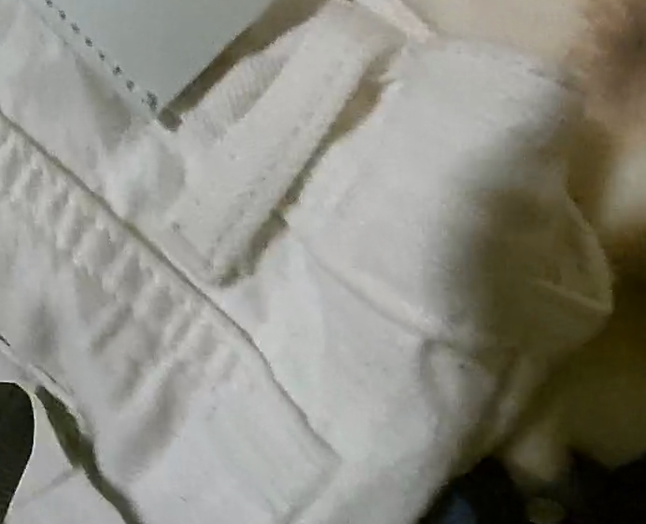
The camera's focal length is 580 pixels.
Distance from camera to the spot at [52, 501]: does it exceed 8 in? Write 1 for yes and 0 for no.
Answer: 0
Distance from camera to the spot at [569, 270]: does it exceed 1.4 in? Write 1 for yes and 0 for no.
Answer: 1
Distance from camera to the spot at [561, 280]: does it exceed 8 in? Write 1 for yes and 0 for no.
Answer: 0
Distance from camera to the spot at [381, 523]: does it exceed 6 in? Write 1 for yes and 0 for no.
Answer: 0
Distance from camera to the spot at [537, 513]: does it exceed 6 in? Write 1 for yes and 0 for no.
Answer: 0
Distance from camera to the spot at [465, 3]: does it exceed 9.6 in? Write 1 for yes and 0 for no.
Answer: 0
